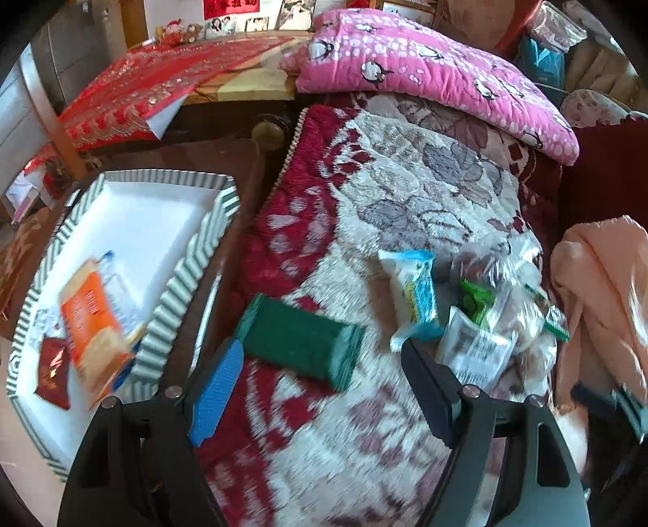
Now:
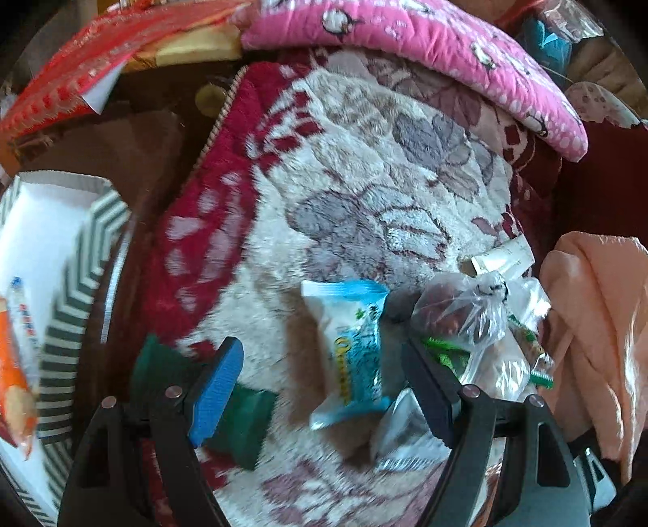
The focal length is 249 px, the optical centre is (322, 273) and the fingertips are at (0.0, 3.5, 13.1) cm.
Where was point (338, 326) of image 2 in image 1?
[406, 274]
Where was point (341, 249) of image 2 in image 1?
[399, 234]
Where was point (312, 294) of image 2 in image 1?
[386, 257]
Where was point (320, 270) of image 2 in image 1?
[389, 245]
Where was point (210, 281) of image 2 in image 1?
[309, 255]
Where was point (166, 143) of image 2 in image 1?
[255, 163]
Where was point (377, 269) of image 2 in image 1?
[424, 245]
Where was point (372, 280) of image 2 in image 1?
[423, 250]
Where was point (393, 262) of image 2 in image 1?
[434, 242]
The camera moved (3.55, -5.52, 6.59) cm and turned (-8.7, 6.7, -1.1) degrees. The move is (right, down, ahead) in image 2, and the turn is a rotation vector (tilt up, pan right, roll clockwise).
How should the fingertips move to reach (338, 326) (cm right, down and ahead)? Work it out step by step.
Match in image 1: (406, 274)
Lens distortion: small
Without the rotation = (406, 274) rotated by (8.7, -6.7, 1.1) degrees = (376, 238)
Disparity in y = 238 - 326 = -88 px
Pixels from centre = 238 - 273 = -35 px
Depth = (focal length · move down - pixels from centre · move ahead) / disparity = (249 · (-5.52) - (-35) · 6.59) / (-88) = (-1374.48 - (-230.65)) / (-88) = -1143.83 / (-88) = 13.0 cm
Right of the camera = (x - centre x) · depth / focal length = (338 - 322) · 13.0 / 249 = 0.8 cm
Down from the camera = (y - centre y) · depth / focal length = (326 - 273) · 13.0 / 249 = 2.8 cm
Offset = (right, down, depth) - fingertips = (0.8, 2.8, 13.0) - (0.0, 3.5, 13.1) = (0.8, -0.7, -0.1) cm
Between the fingers? yes
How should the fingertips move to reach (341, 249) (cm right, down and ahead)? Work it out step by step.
Match in image 1: (399, 234)
Lens distortion: small
Without the rotation = (399, 234) rotated by (8.7, -6.7, 1.1) degrees = (371, 197)
Disparity in y = 197 - 249 = -52 px
Pixels from centre = 197 - 273 = -76 px
Depth = (focal length · move down - pixels from centre · move ahead) / disparity = (249 · (-5.52) - (-76) · 6.59) / (-52) = (-1374.48 - (-500.84)) / (-52) = -873.64 / (-52) = 16.8 cm
Right of the camera = (x - centre x) · depth / focal length = (341 - 322) · 16.8 / 249 = 1.3 cm
Down from the camera = (y - centre y) · depth / focal length = (249 - 273) · 16.8 / 249 = -1.6 cm
Offset = (right, down, depth) - fingertips = (1.3, -1.6, 16.8) - (0.0, 3.5, 13.1) = (1.3, -5.1, 3.7) cm
Between the fingers? no
